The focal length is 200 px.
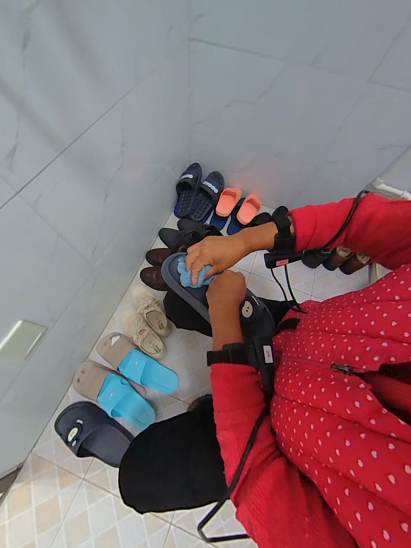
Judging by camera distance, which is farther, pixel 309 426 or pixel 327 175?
pixel 327 175

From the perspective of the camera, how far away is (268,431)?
0.246m

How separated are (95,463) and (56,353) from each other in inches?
14.94

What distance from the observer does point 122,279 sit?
924 millimetres

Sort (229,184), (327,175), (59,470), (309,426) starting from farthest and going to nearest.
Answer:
(229,184) → (327,175) → (59,470) → (309,426)

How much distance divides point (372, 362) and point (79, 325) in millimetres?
874

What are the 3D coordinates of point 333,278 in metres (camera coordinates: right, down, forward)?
(0.663, 0.021, 1.039)

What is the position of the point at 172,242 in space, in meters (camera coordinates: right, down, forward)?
(-0.161, -0.155, 0.980)

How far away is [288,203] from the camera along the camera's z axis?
1.181 m

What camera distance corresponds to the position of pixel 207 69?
0.762m

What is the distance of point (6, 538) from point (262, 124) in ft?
5.587

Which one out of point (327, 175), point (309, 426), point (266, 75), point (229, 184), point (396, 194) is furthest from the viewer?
point (229, 184)

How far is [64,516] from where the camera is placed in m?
0.613

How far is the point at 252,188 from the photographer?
1157 millimetres

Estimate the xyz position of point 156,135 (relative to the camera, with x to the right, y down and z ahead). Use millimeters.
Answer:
(-244, -694, 1009)

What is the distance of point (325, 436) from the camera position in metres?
0.166

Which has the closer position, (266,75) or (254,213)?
(266,75)

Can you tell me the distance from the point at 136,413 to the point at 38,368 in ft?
1.177

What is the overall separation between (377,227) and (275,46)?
0.801m

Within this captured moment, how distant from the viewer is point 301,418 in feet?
0.640

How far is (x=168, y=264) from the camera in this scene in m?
0.429

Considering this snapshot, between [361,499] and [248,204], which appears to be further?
[248,204]

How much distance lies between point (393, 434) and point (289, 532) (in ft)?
0.420
